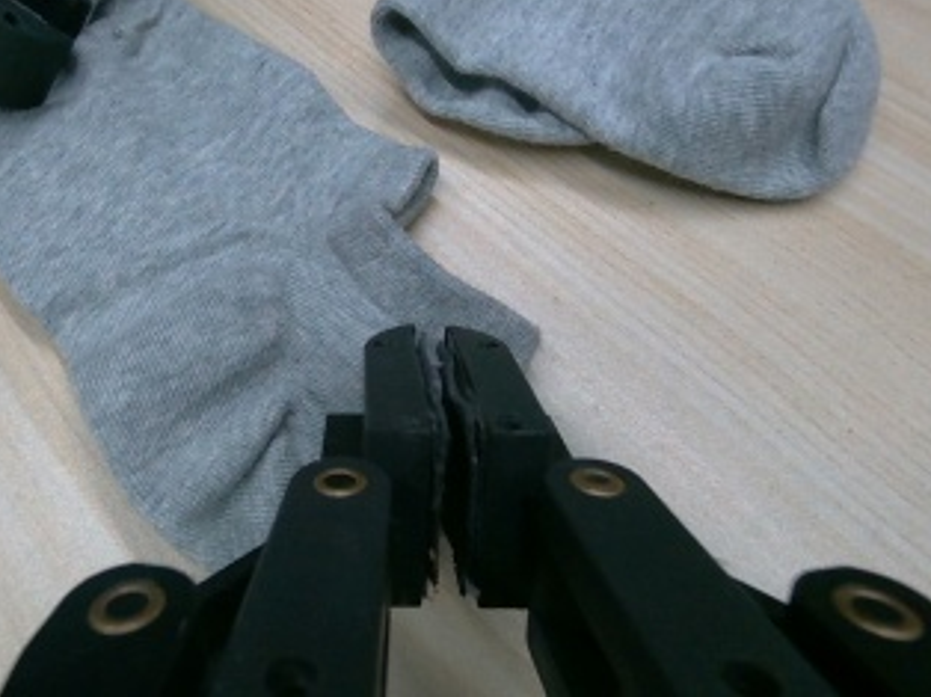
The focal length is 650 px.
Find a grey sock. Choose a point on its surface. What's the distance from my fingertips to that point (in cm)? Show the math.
Where the fingertips would meet: at (426, 378), depth ≈ 11.2 cm
Grey sock: at (716, 78), depth ≈ 12.0 cm
Forward = object depth - fingertip depth = 12.0 - 11.2 = 0.8 cm
Right of the fingertips ≈ 5.5 cm
Down from the fingertips ≈ -5.6 cm
Straight-line distance = √(forward² + right² + down²) = √(0.8² + 5.5² + (-5.6)²) = 7.9 cm
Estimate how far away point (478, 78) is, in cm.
13.7
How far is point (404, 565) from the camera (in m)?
0.074
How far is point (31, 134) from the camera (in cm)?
14.3
